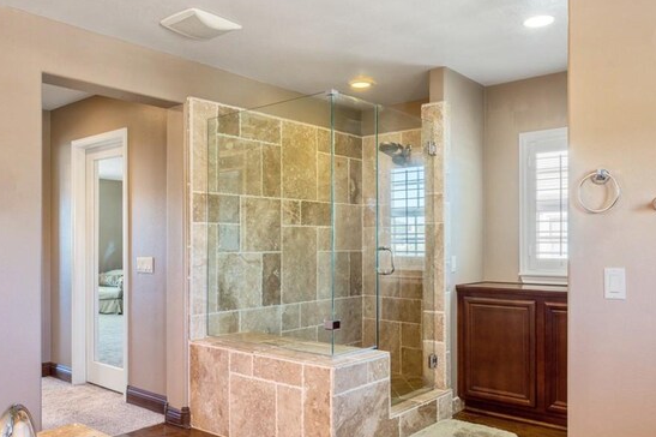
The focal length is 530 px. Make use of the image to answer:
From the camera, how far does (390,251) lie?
4.06 metres

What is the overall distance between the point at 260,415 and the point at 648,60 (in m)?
2.73

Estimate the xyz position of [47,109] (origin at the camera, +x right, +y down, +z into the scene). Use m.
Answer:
(-2.71, -1.05, 5.19)

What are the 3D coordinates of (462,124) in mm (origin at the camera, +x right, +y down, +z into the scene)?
(1048, -734, 4145)

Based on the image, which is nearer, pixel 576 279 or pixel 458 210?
pixel 576 279

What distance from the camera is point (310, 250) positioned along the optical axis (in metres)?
4.25

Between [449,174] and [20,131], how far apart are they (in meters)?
2.78

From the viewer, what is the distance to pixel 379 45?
3505mm

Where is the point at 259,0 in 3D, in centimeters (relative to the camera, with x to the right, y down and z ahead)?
(-36, -115, 283)

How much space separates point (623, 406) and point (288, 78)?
3269mm

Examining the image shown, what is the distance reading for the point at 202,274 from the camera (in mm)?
3744

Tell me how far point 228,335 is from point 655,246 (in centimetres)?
280

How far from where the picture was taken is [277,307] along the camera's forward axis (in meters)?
4.06

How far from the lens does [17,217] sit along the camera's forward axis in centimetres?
290

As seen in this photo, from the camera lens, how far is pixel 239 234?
3962mm

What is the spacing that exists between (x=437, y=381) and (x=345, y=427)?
1.16 meters

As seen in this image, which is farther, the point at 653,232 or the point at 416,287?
the point at 416,287

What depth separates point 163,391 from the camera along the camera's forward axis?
3989mm

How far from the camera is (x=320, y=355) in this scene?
10.4 feet

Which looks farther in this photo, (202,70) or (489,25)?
(202,70)

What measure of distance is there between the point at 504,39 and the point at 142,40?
7.50 feet

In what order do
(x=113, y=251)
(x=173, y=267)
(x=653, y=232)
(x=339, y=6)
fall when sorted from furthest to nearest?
(x=113, y=251) → (x=173, y=267) → (x=339, y=6) → (x=653, y=232)

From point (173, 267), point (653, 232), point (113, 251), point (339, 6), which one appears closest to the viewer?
point (653, 232)
